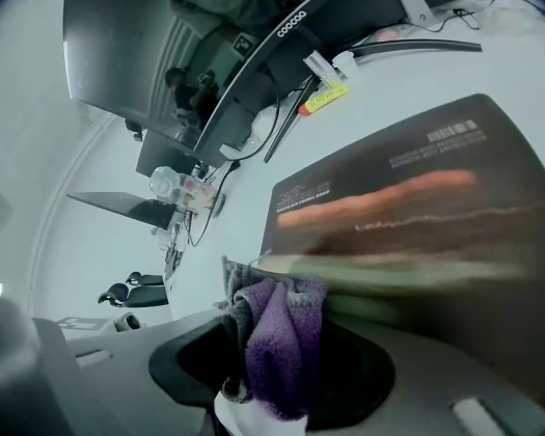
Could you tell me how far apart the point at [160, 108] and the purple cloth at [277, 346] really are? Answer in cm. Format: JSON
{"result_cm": 39.0}

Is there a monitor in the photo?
Yes, there is a monitor in the photo.

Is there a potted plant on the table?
No, there is no potted plant visible on the table.

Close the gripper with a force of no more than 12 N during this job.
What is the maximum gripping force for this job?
The maximum gripping force is 12 N.

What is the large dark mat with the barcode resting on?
The dark mat is resting on a white table.

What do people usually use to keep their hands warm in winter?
Gloves or mittens

